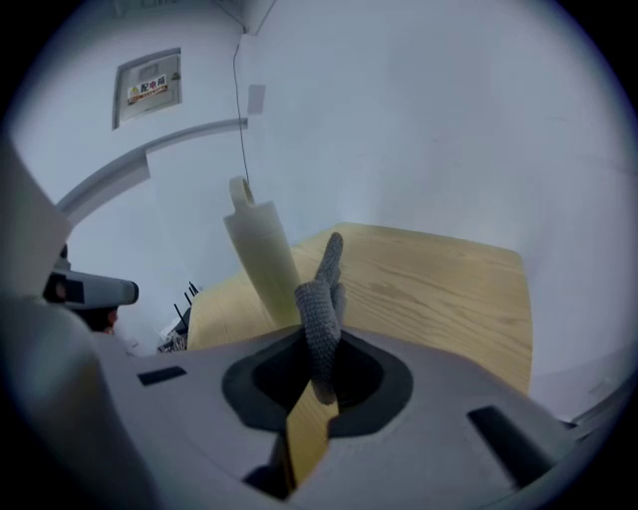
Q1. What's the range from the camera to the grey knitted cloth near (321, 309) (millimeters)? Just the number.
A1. 86

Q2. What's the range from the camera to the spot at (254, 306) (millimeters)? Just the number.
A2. 273

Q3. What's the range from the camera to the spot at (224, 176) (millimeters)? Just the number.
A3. 796

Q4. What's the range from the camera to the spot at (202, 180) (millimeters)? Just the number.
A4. 727

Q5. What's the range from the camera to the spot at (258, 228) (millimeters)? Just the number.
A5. 134

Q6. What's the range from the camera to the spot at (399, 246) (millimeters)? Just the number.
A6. 349

